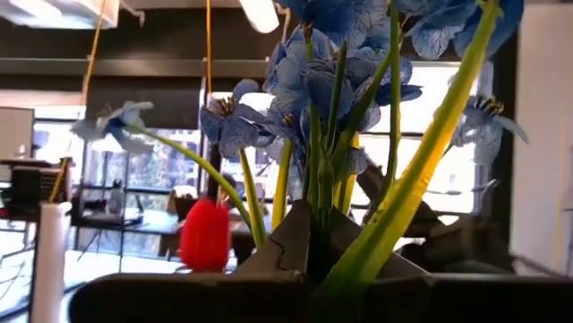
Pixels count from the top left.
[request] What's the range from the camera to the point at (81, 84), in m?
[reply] 3.42m
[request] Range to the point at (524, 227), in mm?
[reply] 2778mm
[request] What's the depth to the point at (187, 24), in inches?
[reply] 132in
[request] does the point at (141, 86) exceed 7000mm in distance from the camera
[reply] No
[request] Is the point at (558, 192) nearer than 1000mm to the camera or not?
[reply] No
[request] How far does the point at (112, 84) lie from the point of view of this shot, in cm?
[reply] 351cm
